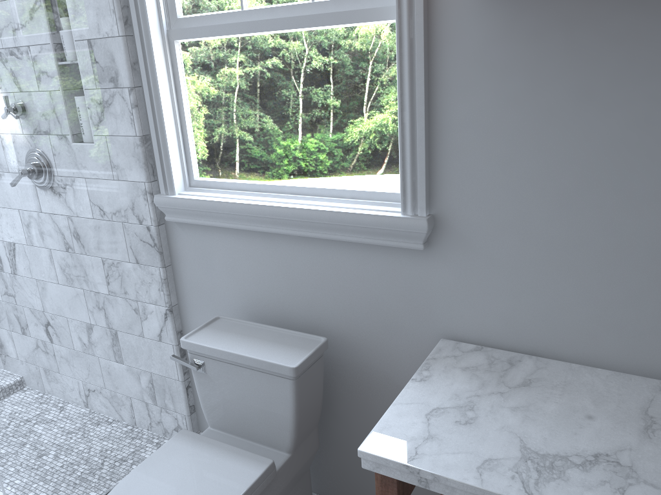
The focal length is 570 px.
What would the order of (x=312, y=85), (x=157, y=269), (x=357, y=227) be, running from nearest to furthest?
(x=357, y=227) → (x=157, y=269) → (x=312, y=85)

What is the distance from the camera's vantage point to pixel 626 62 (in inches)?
48.3

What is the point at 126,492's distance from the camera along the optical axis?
1.57 m

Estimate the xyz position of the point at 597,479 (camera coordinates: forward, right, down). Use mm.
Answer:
(1091, 509, 442)

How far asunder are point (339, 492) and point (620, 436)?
1.17 metres

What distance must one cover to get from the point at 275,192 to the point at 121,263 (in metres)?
2.97

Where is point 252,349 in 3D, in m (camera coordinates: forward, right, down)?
(1.75, -0.24, 0.31)

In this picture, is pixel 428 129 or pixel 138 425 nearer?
pixel 428 129

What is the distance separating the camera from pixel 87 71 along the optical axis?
15.5 ft

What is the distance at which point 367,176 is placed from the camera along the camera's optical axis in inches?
110

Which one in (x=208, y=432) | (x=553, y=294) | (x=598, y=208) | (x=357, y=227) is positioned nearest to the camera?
(x=598, y=208)

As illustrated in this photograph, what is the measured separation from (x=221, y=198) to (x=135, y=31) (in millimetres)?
599

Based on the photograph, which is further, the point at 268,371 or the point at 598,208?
the point at 268,371

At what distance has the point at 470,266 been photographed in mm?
1553

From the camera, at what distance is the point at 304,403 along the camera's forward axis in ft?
5.66

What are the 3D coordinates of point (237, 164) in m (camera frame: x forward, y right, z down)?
(13.77, -2.24, -2.00)

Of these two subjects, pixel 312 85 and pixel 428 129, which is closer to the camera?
pixel 428 129

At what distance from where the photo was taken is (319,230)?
1.73m

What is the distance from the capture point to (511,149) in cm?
140

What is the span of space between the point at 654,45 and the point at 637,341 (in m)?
0.69

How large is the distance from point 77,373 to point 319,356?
314cm

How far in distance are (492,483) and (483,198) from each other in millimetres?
696

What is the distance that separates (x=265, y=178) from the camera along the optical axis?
13813 millimetres
